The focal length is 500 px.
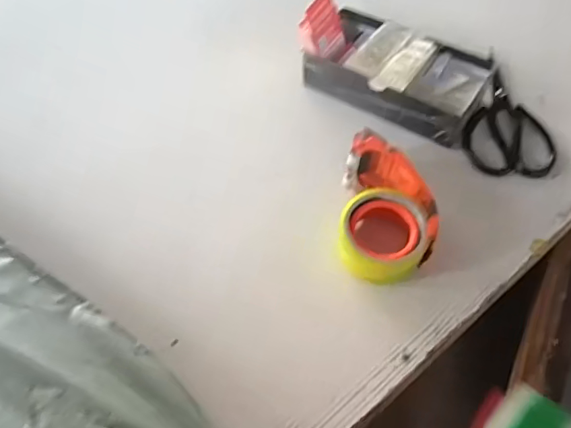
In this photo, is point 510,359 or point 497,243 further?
point 510,359

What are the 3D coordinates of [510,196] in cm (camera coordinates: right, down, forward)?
(25.8, -2.0, 56.8)

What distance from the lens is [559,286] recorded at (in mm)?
807

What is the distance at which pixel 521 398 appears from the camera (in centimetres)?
34.4

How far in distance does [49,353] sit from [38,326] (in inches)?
1.60

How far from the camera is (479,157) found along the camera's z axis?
60.1 centimetres

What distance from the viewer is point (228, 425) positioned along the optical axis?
0.443m

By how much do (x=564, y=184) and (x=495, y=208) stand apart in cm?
8.9

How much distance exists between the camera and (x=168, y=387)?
44.4 centimetres

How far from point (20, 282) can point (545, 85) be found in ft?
2.271

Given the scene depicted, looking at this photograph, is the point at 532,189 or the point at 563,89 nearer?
the point at 532,189

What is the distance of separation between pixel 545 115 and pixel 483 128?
9.2 centimetres

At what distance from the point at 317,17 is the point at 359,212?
0.831 ft

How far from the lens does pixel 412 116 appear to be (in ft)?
1.977

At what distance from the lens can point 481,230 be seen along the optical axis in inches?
21.59

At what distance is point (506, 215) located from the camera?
0.556 meters

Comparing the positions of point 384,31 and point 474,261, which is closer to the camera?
point 474,261

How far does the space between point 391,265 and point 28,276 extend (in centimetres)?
36.6

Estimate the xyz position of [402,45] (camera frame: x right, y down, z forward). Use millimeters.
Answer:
(147, -212, 624)

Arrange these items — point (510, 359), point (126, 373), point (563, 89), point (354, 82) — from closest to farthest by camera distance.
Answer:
point (126, 373)
point (354, 82)
point (563, 89)
point (510, 359)

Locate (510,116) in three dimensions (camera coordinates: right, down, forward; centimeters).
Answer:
(28.2, -12.2, 62.4)

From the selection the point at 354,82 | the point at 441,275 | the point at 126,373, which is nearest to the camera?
the point at 126,373

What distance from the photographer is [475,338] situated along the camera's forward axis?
1.044 meters
